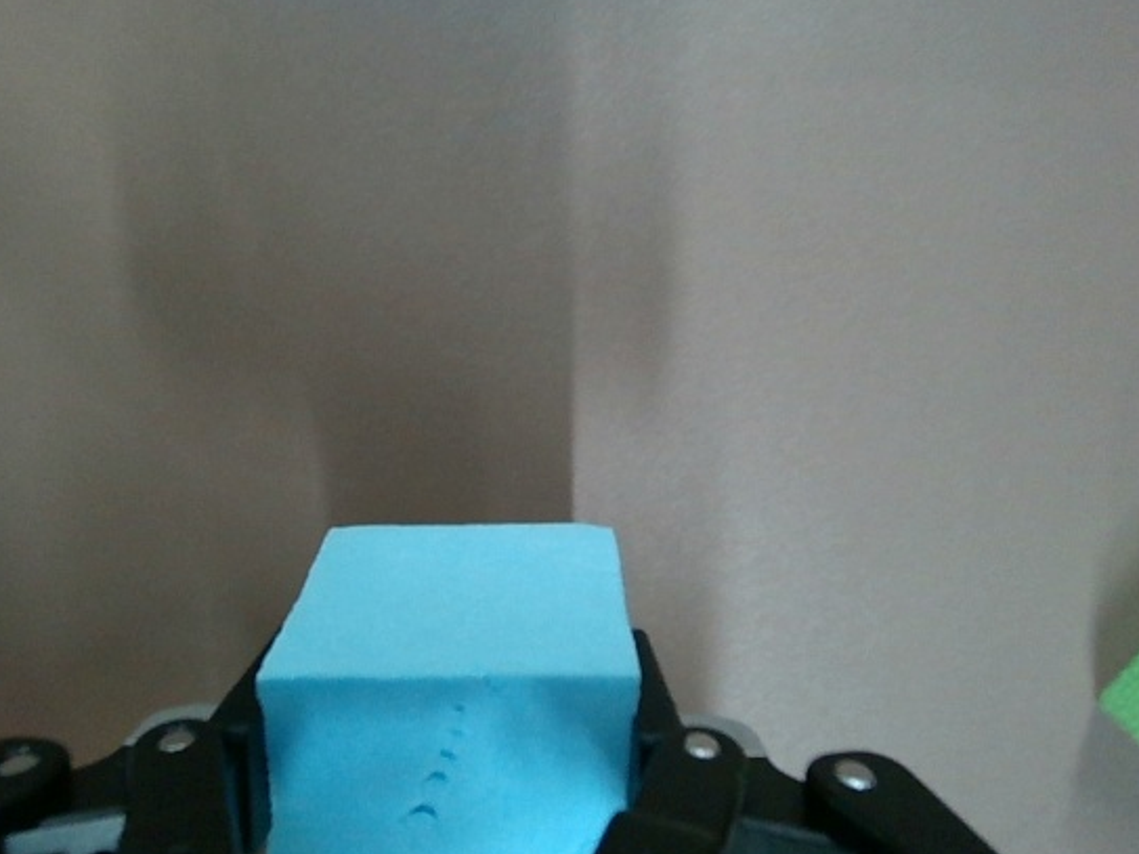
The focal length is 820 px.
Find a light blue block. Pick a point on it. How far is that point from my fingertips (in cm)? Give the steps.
Where the fingertips would meet: pixel (463, 694), depth ≈ 16.4 cm
Light blue block: pixel (449, 676), depth ≈ 12.0 cm
Ahead = object depth − fingertip depth = 12.0 − 16.4 = -4.4 cm
Right of the fingertips ≈ 0.1 cm
Down from the fingertips ≈ -1.9 cm
Straight-line distance = √(ahead² + right² + down²) = √((-4.4)² + 0.1² + (-1.9)²) = 4.8 cm
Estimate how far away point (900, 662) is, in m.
0.23
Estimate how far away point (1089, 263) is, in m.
0.21
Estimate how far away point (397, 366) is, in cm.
22.6
